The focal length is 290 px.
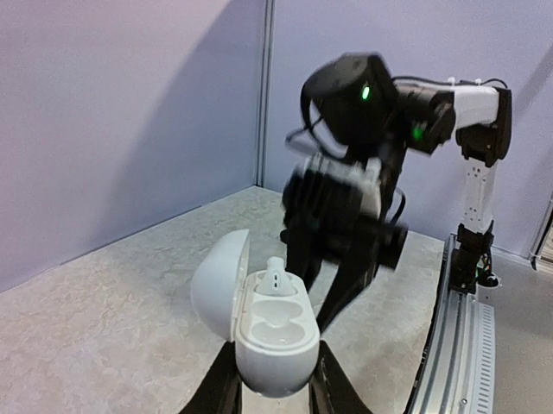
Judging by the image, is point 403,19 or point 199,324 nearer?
point 199,324

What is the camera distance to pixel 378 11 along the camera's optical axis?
72.7cm

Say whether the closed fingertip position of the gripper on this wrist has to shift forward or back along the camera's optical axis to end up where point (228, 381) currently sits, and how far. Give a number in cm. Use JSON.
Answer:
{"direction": "back", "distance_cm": 2.4}

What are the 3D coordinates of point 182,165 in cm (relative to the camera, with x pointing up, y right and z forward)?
(11.1, -26.6, 82.5)

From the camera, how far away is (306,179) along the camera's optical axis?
0.254 metres

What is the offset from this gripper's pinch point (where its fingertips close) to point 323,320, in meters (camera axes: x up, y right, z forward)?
(-0.034, 0.036, 0.112)

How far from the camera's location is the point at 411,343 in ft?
1.385

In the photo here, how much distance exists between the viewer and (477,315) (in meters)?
0.473

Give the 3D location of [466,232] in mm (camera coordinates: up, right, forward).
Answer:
(-65, 426, 556)

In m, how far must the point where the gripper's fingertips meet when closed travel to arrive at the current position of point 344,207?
0.158

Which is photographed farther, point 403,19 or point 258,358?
point 403,19

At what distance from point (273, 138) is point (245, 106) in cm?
16.7

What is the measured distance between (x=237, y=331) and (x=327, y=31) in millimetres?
988

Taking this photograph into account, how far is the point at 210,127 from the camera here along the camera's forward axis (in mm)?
877

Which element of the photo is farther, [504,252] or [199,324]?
[504,252]

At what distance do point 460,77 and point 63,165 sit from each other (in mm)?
1027

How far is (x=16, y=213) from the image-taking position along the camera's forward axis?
44.8cm

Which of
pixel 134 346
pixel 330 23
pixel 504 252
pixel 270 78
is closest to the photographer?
pixel 134 346

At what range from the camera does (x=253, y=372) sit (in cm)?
7.0

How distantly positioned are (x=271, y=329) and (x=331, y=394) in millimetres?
25

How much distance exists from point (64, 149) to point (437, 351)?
0.821 meters

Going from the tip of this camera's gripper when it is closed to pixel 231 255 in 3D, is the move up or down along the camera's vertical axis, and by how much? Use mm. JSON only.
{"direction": "up", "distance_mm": 36}

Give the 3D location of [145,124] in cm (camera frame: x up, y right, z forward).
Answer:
(20.0, -32.6, 68.1)

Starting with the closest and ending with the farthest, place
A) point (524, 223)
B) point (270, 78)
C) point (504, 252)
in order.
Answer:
point (524, 223)
point (504, 252)
point (270, 78)

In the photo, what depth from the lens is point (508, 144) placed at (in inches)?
15.23

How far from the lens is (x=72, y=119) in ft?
1.683

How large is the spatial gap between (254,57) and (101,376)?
39.52 inches
